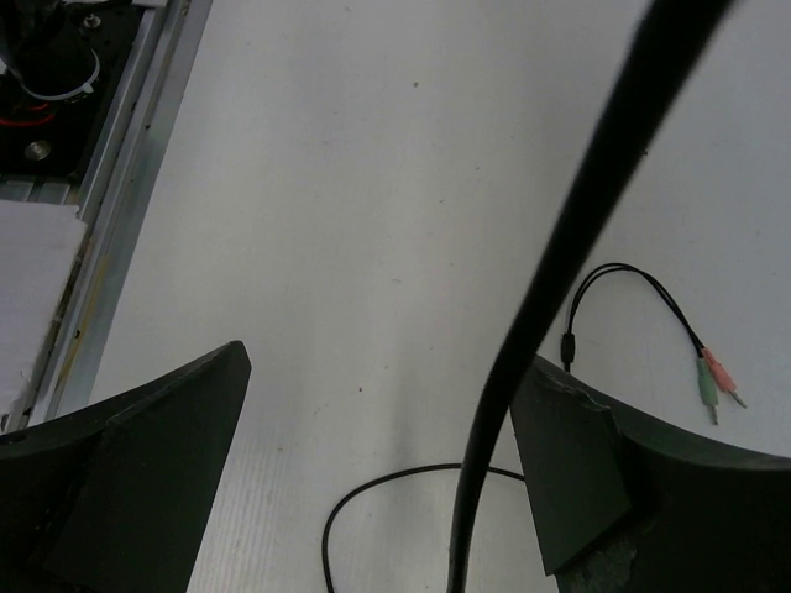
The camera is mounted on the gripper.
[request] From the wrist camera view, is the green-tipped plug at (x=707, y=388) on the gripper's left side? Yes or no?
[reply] No.
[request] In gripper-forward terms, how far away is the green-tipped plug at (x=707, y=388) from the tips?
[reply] I'd say 0.086 metres.
